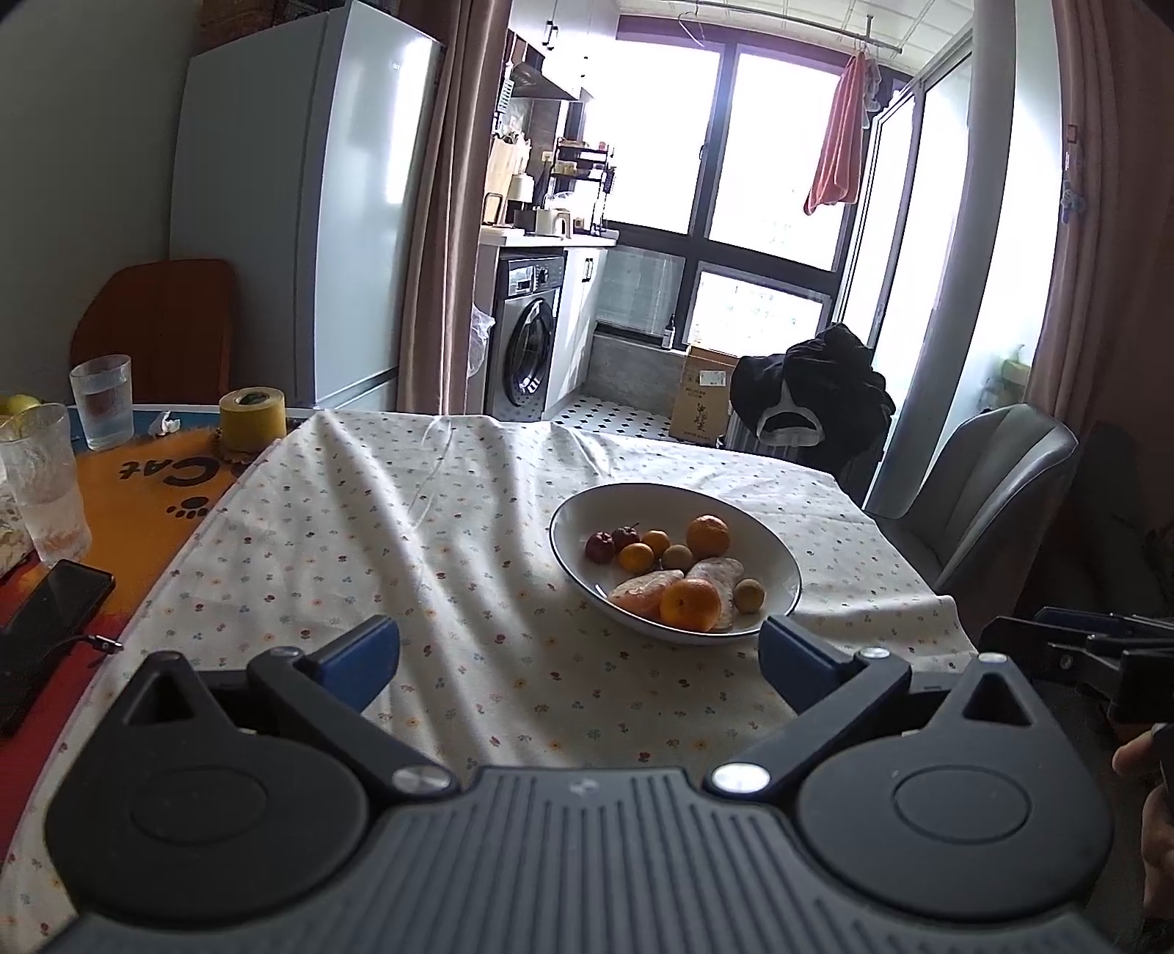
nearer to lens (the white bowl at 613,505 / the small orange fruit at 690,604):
small orange fruit
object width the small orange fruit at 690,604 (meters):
0.043
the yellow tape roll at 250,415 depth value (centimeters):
50.8
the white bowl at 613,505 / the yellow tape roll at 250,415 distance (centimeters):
39.6
